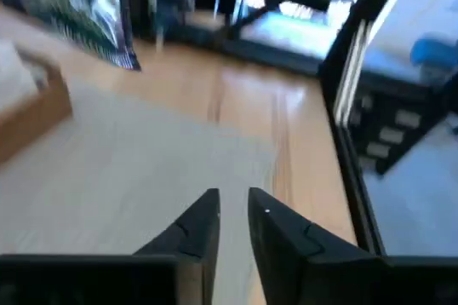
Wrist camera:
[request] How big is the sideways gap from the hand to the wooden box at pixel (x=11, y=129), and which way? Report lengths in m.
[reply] 0.209 to the left
